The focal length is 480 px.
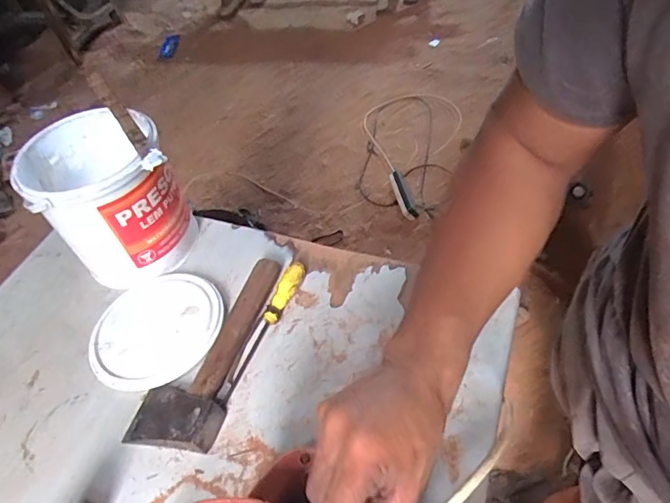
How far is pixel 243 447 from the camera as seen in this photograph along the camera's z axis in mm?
543

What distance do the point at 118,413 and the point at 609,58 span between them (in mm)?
606

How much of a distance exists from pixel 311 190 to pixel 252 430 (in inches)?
52.52

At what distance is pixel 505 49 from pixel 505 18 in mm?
299

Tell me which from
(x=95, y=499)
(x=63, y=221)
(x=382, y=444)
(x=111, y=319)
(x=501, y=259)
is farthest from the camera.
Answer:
(x=111, y=319)

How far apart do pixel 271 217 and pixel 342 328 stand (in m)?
1.168

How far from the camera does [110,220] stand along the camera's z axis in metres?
0.605

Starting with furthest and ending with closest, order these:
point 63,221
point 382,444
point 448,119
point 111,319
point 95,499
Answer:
point 448,119
point 111,319
point 63,221
point 95,499
point 382,444

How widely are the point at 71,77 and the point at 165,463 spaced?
98.88 inches

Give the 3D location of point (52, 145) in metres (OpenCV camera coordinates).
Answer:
(-0.391, -0.146, 0.669)

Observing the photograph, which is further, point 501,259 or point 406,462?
point 501,259

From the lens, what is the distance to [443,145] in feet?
5.898

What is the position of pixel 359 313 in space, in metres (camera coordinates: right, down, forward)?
(0.032, 0.082, 0.638)

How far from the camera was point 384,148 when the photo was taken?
1854mm

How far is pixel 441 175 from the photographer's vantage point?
174.8 centimetres

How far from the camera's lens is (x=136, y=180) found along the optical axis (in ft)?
1.967

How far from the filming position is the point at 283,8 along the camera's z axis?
246.3 cm

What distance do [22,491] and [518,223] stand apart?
58.8cm

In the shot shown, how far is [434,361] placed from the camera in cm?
36.6

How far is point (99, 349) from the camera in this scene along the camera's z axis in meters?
0.625

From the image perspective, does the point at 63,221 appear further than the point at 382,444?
Yes

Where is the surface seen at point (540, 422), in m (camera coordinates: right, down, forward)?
(0.525, 0.436, 1.238)

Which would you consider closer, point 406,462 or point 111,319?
point 406,462
